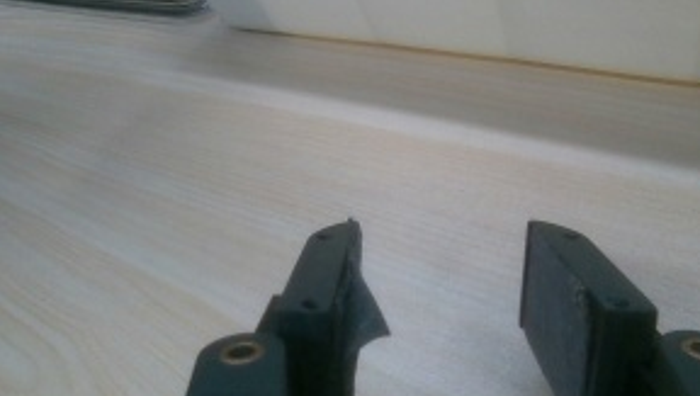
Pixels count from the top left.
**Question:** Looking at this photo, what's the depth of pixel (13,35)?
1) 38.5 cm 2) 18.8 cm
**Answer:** 1

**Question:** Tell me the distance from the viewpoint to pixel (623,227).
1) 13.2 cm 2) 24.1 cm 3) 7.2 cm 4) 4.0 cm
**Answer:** 1

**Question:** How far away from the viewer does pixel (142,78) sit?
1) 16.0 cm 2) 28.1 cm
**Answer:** 2

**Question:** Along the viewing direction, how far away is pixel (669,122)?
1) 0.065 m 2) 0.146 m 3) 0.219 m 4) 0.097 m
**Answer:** 2

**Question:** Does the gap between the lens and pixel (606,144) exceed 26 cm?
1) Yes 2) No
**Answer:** 2

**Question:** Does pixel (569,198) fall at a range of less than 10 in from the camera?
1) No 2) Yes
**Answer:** 2

